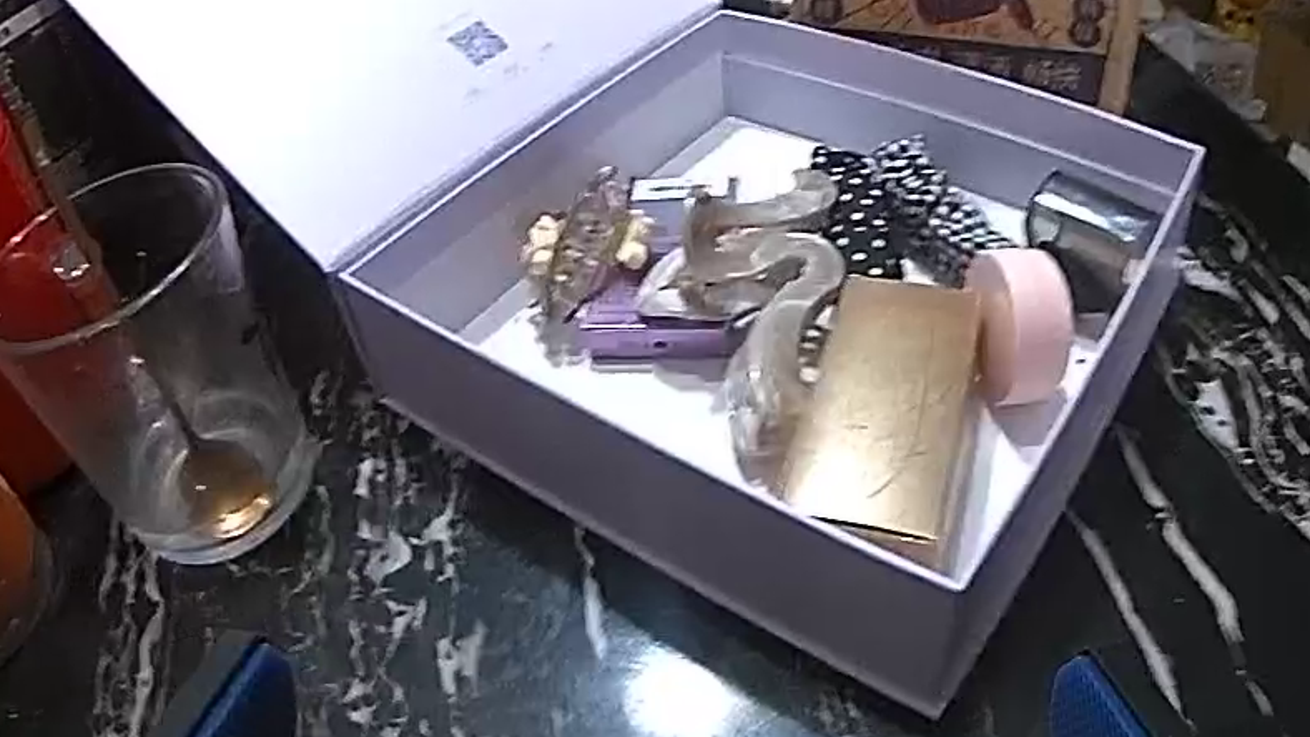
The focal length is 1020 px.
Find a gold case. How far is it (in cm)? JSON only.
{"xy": [878, 426], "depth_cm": 27.7}
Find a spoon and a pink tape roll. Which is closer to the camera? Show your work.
Spoon: at (147, 368), depth: about 25.4 cm
Pink tape roll: at (1028, 326), depth: about 29.4 cm
Depths: 25.4 < 29.4
Closer: spoon
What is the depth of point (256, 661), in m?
0.10
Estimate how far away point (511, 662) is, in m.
0.28
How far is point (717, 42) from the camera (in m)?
0.45
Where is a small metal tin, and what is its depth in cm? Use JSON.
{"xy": [1086, 218], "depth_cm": 32.8}
